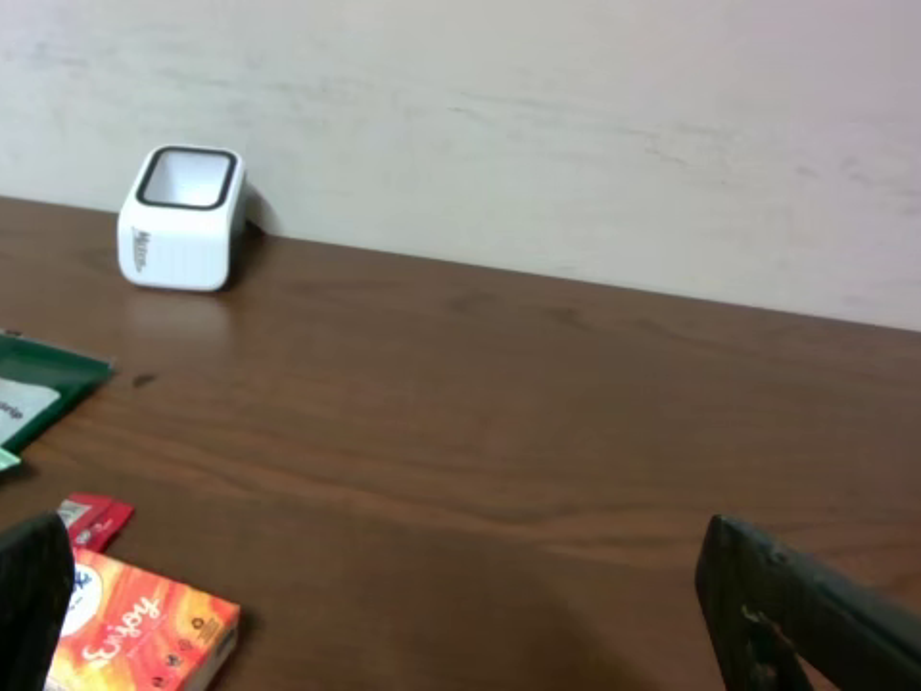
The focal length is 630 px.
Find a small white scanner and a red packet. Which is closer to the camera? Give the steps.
Small white scanner: at (181, 214), depth ≈ 48.2 cm
Red packet: at (96, 515), depth ≈ 29.7 cm
Depths: 29.7 < 48.2
Answer: red packet
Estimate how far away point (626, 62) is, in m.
0.503
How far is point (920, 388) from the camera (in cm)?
49.2
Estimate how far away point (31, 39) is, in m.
0.568
